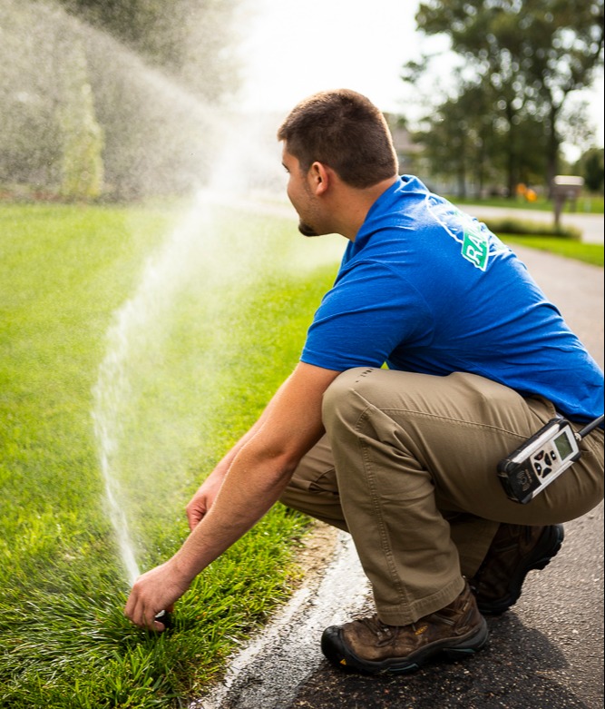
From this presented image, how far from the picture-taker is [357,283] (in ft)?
5.98

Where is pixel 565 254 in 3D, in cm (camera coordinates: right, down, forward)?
(358, -136, 1050)

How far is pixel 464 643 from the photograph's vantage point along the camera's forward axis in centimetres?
201

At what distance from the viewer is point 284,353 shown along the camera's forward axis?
455 centimetres

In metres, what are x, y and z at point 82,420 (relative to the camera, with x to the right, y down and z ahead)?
(-1.02, 0.31, 3.58)

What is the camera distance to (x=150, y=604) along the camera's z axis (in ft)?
6.13

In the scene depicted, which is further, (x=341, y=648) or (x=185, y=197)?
(x=185, y=197)

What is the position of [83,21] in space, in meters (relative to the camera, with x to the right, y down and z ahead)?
(-3.13, -4.76, 11.02)

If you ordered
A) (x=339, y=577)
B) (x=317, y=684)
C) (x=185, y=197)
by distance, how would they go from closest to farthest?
(x=317, y=684), (x=339, y=577), (x=185, y=197)

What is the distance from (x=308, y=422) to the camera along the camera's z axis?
1.88 meters

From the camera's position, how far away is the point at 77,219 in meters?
8.70

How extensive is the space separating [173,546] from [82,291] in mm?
3749

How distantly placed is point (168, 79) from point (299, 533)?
39.7ft

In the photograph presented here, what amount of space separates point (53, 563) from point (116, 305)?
11.3 ft

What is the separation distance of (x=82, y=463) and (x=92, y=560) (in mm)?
804

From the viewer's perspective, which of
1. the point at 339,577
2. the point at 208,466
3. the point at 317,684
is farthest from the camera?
the point at 208,466

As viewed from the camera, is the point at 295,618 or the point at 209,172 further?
the point at 209,172

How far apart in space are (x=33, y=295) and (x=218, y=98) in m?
7.69

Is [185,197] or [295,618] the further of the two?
[185,197]

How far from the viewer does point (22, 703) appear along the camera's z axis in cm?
176

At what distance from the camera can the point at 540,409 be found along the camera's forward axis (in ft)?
6.62

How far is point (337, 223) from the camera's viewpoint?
2.09 metres

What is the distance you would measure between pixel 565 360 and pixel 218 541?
1.03m
